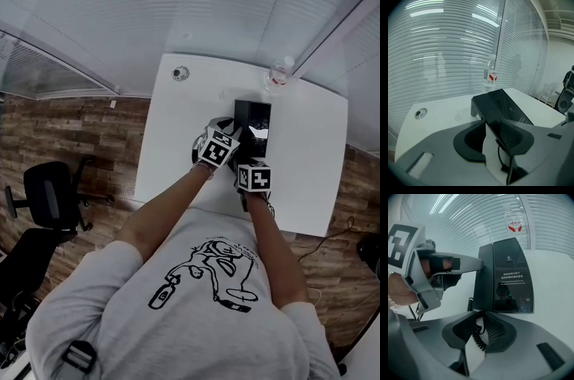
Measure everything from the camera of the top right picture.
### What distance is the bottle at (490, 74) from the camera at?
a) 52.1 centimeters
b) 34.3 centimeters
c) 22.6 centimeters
c

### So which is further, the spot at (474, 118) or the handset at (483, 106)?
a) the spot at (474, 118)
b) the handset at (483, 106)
a

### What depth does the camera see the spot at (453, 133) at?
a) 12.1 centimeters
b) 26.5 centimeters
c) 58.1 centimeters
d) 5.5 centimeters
d

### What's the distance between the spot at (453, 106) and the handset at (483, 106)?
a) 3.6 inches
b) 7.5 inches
b

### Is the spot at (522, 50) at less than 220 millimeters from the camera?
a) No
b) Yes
a

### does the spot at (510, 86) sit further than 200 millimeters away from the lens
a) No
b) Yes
b

